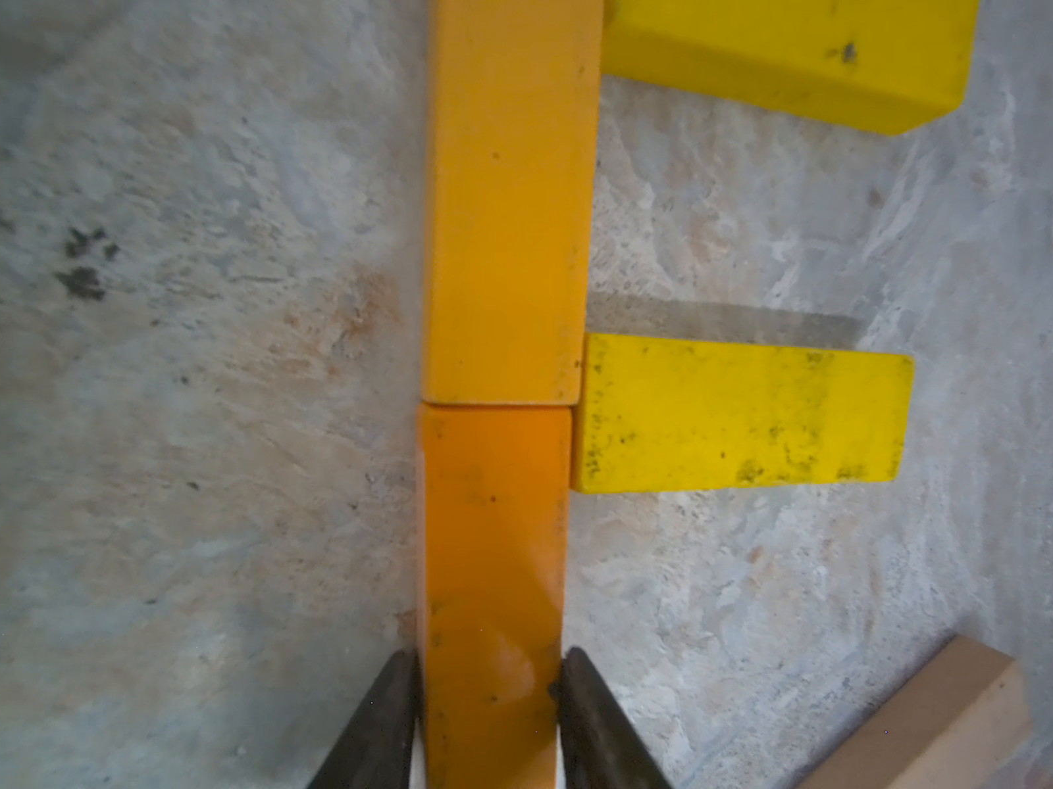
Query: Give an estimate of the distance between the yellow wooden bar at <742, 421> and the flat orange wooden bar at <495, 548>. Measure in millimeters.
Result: 58 millimeters
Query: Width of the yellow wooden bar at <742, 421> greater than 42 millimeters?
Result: no
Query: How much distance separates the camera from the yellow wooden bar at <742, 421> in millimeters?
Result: 93 millimeters
